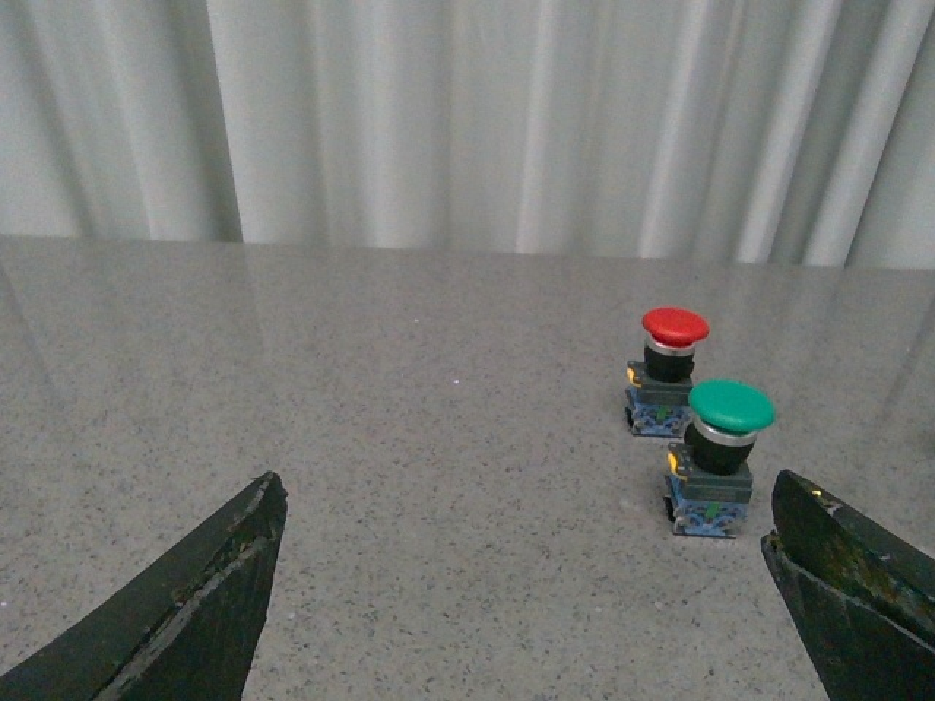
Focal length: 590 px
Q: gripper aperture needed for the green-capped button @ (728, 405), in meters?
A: around 0.036 m
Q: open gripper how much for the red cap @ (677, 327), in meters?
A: around 0.037 m
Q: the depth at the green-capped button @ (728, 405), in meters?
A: around 0.266 m
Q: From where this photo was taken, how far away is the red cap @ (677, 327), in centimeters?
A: around 33.9 cm
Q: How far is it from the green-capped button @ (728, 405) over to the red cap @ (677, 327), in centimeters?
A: around 8.3 cm
